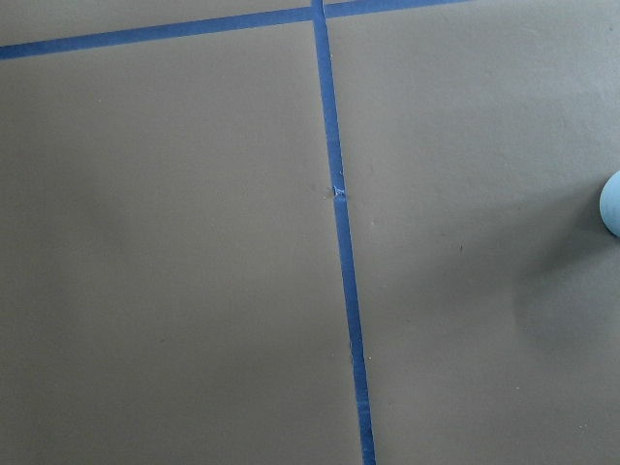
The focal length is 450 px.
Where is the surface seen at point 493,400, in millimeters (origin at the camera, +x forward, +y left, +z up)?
(355, -145, -131)

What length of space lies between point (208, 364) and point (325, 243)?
132mm

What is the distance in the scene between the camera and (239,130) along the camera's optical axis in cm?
34.2

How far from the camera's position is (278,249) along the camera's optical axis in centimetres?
34.8

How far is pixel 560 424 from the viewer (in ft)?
1.169

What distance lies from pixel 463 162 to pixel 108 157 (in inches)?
10.67

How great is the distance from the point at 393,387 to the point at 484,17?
11.42 inches

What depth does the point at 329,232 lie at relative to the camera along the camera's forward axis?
34.7 cm

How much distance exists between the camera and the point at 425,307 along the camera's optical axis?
0.351 m

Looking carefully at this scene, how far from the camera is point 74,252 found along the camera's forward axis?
0.350 m

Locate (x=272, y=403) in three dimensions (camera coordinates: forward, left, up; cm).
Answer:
(35.7, 3.0, -13.3)

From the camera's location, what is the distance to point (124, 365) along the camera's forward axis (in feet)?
1.167

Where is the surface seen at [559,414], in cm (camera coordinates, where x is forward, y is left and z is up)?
(35.6, -19.7, -14.2)

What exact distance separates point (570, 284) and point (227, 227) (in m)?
0.269

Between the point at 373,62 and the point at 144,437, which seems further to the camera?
the point at 144,437

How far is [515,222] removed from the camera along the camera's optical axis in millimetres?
345

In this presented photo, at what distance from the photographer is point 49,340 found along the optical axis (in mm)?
355

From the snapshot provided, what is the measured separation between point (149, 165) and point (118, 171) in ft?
0.080

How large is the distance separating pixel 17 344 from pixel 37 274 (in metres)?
0.059
